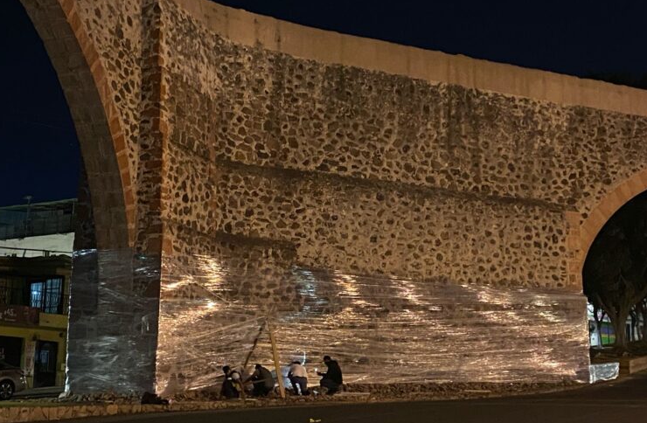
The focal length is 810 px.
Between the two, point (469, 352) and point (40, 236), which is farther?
point (40, 236)

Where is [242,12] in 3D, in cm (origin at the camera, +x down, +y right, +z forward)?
(-295, -120, 1195)

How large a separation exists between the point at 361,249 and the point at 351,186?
0.98 meters

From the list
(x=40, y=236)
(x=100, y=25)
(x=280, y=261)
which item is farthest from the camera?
(x=40, y=236)

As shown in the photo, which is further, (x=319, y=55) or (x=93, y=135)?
(x=319, y=55)

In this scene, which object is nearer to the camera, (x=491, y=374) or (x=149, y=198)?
(x=149, y=198)

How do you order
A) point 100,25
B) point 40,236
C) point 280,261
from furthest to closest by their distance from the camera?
point 40,236, point 280,261, point 100,25

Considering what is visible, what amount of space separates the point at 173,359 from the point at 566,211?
25.0 ft

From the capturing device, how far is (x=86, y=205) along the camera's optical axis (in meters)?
10.5

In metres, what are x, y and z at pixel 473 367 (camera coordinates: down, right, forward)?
(2.50, 2.41, 12.92)

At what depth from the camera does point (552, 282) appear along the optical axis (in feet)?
45.5

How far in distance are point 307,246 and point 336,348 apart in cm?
155

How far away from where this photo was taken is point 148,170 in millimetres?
10135

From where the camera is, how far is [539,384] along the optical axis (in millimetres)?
13329

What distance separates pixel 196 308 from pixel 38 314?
12.2m

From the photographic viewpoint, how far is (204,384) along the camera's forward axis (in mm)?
10428

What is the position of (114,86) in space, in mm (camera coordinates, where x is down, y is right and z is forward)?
(-1521, -2528, 9788)

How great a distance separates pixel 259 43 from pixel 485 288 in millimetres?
5394

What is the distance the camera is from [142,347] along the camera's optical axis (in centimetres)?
984

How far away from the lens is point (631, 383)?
1434 cm

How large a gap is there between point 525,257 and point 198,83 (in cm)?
630

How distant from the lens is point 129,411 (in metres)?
8.80

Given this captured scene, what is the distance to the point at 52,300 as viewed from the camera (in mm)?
22208
